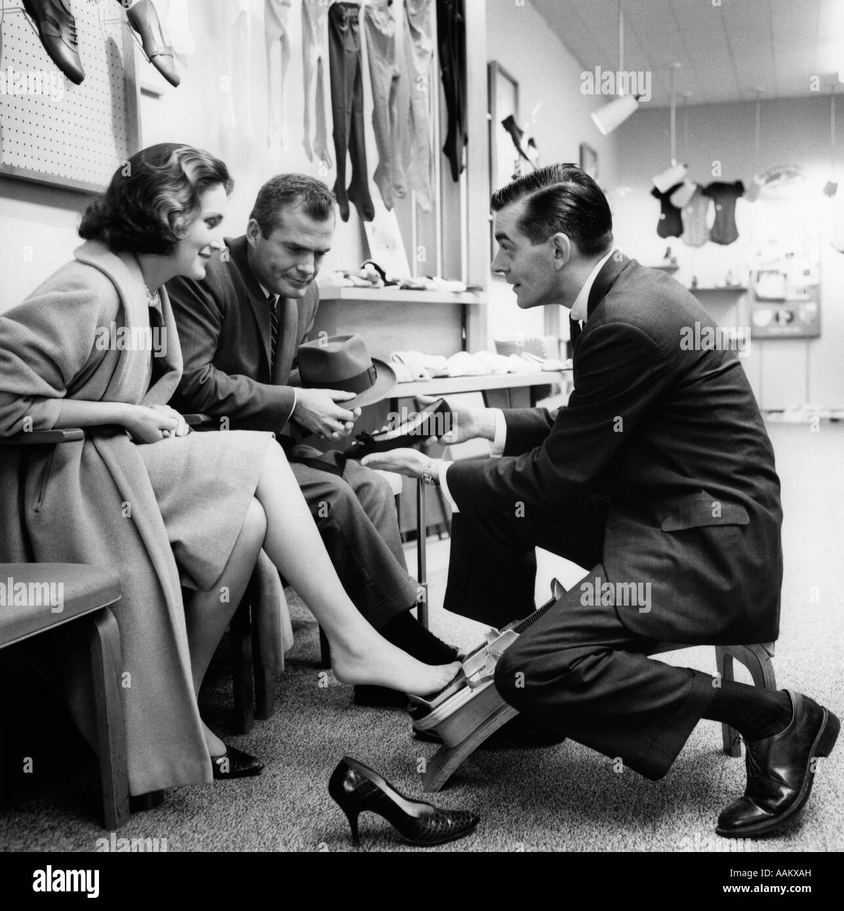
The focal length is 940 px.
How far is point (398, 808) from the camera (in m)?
1.59
